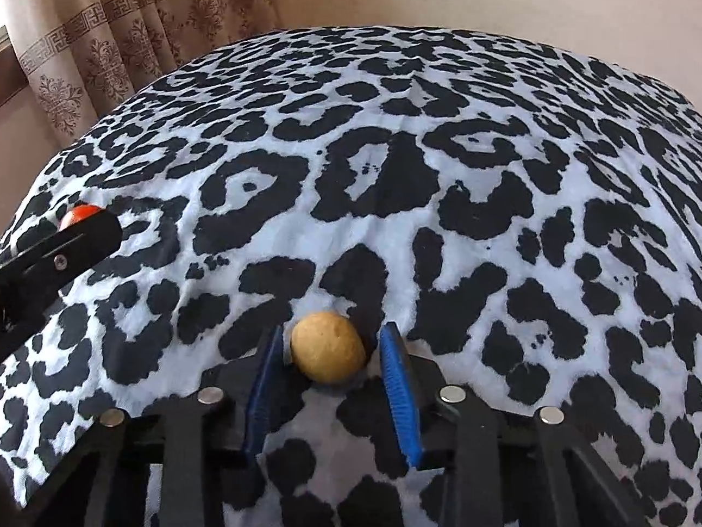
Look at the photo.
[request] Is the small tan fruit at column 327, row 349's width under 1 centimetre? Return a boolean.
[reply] False
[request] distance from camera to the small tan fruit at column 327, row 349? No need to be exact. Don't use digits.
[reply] Eleven centimetres.
